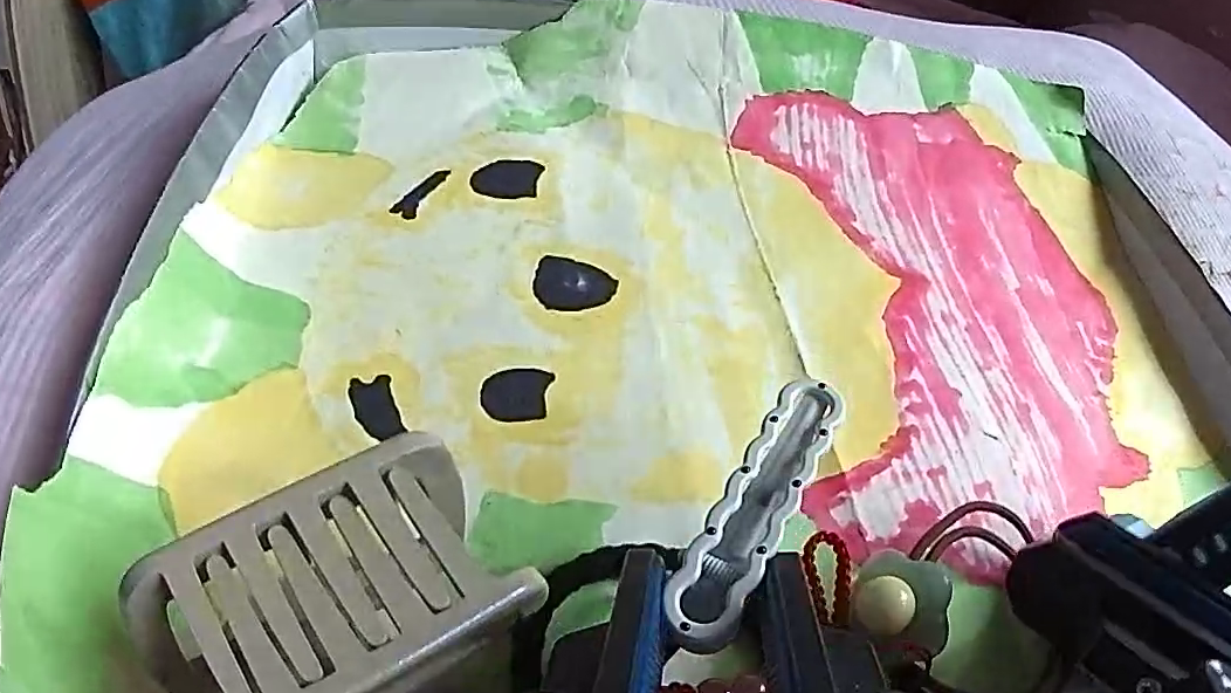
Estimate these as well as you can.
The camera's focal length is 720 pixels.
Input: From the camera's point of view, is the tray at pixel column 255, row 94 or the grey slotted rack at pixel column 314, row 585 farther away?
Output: the tray
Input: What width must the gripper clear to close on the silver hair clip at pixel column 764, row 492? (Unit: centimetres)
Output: 1.2 centimetres
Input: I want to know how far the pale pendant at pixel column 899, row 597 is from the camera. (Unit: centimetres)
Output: 12.9 centimetres
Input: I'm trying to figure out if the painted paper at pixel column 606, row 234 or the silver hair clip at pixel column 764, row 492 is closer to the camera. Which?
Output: the silver hair clip
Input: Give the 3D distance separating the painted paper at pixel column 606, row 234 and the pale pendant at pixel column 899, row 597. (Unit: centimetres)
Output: 12.9 centimetres
